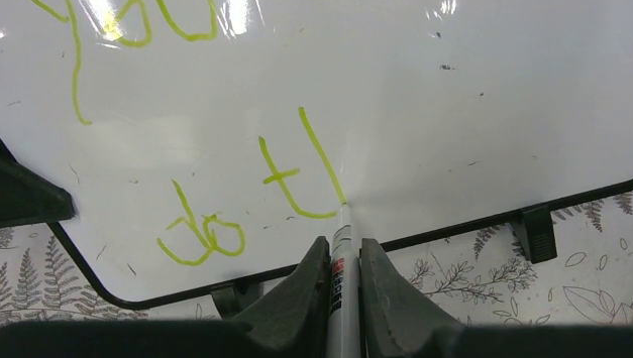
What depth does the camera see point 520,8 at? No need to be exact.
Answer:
7 in
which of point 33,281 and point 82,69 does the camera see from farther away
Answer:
point 33,281
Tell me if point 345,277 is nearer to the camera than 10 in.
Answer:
yes
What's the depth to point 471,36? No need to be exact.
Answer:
7 in
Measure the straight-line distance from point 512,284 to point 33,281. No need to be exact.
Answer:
12 in
